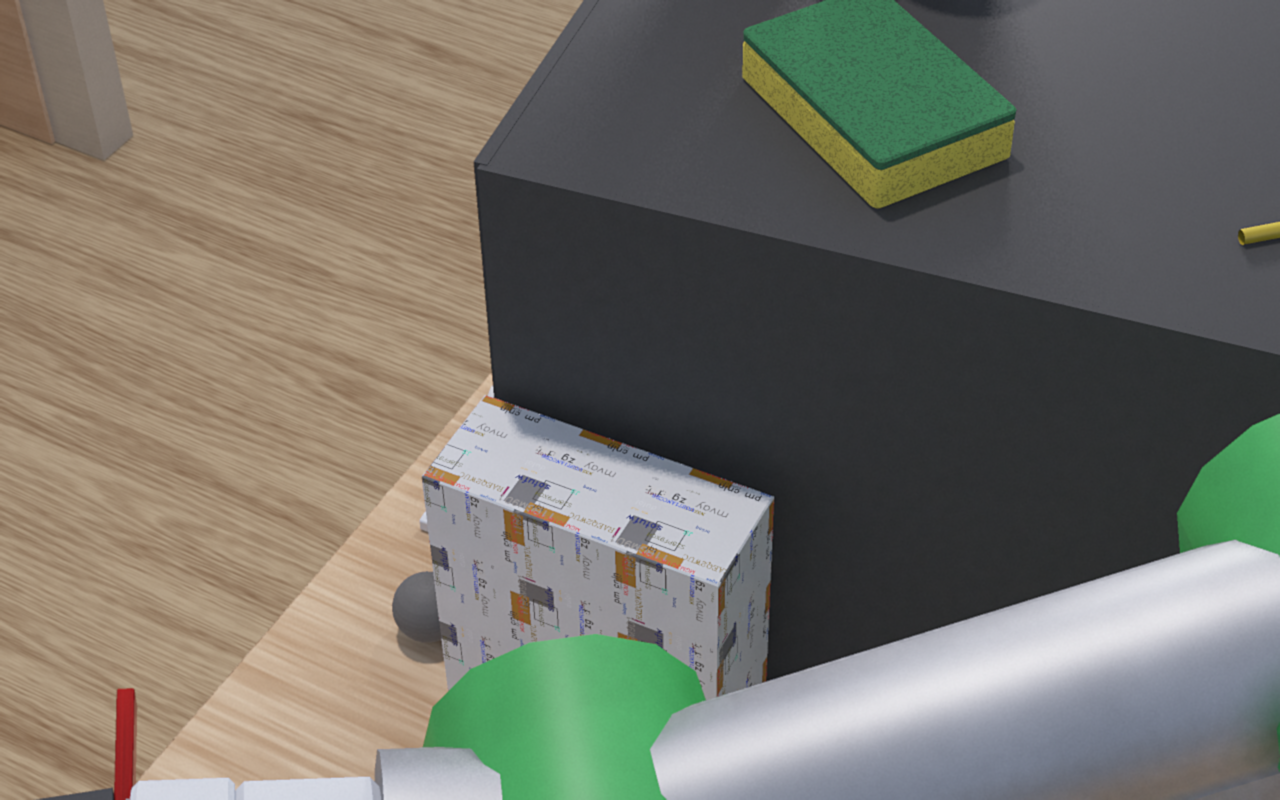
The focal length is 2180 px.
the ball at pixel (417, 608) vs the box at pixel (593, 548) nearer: The box.
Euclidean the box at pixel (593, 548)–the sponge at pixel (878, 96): 9.6 inches.
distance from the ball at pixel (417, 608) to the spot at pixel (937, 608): 11.7 inches.
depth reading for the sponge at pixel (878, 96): 38.2 inches.
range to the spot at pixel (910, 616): 42.7 inches.
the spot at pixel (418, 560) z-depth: 49.9 inches.
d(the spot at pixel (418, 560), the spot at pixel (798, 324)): 14.8 inches.
